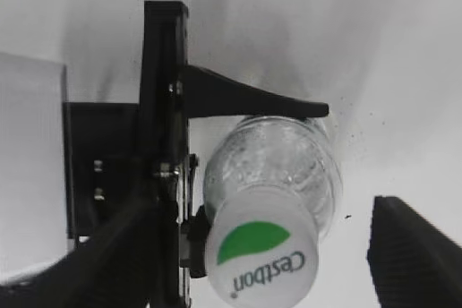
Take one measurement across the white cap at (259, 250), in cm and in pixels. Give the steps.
Actual span ≈ 3.1 cm
Edge pixels: (206, 250), (317, 250)
Apparent span = 317 - 206 = 111 px
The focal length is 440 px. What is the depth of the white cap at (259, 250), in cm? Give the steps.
Depth = focal length · actual span / apparent span = 440 · 3.1 / 111 = 12.3 cm
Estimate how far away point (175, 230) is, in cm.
22.7
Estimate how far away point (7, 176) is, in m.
0.14
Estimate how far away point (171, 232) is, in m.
0.23
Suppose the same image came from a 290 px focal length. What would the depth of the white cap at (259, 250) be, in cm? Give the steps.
Depth = focal length · actual span / apparent span = 290 · 3.1 / 111 = 8.1 cm
